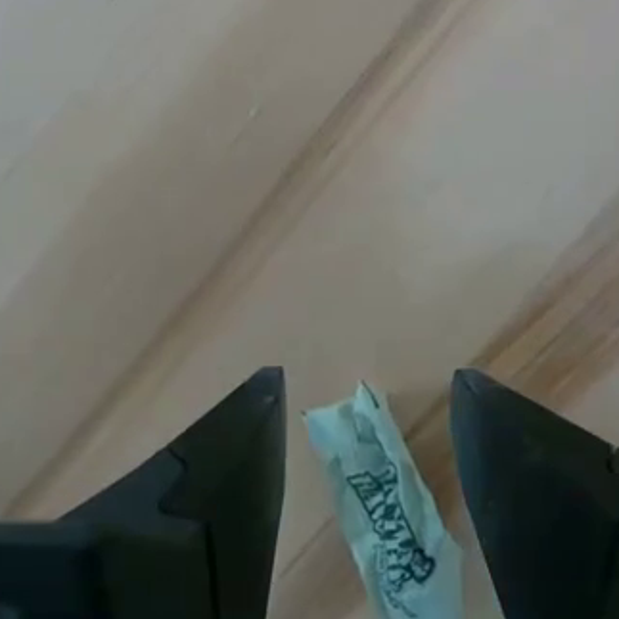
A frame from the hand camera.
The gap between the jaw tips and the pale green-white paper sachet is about 3.1 cm.
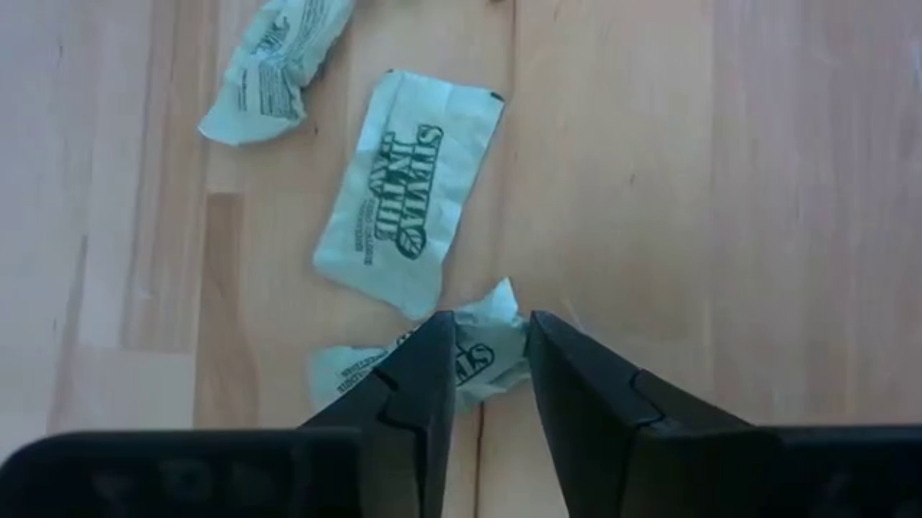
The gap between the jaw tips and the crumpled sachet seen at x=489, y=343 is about 0.4 cm.
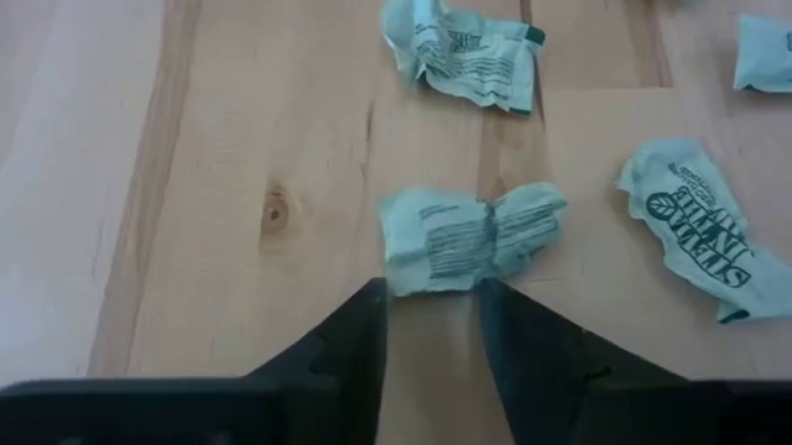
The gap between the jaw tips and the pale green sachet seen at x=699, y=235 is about 7.5 cm.
